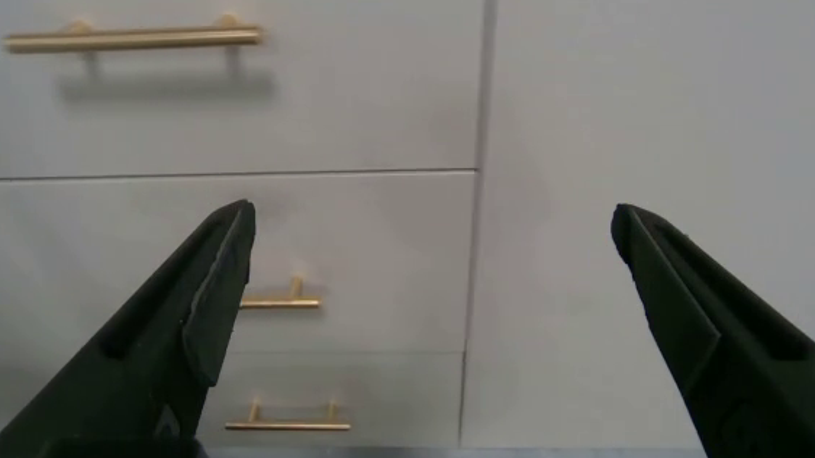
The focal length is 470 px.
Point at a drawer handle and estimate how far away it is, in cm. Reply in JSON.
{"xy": [77, 38], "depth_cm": 25.4}
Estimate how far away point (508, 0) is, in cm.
25.9
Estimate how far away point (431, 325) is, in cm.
46.2
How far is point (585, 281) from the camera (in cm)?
41.8
